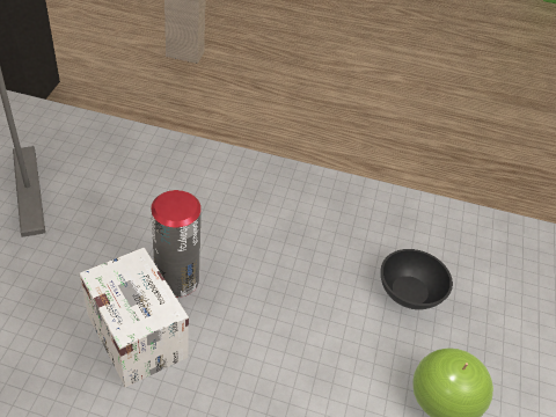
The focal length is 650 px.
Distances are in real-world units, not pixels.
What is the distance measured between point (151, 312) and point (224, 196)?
270 mm

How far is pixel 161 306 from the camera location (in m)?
0.649

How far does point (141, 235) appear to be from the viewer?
0.815m

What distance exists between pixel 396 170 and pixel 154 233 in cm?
148.2

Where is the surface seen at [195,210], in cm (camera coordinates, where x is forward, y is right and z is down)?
(67.4, -8.7, 0.2)

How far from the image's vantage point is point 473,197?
2.027 meters

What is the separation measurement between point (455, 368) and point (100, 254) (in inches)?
16.84

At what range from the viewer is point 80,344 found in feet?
2.293

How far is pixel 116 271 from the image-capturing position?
672mm

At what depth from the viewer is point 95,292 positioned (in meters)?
0.651

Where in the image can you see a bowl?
(416, 279)

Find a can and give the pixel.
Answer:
[177, 240]

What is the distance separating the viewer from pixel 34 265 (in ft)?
2.507

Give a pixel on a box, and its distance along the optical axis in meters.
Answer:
(136,315), 0.638 meters

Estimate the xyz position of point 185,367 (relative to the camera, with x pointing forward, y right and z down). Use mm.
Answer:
(696, -100, 174)

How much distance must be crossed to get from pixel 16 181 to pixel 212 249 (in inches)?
11.11

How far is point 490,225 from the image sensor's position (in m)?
0.893

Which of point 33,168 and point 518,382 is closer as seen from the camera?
point 518,382
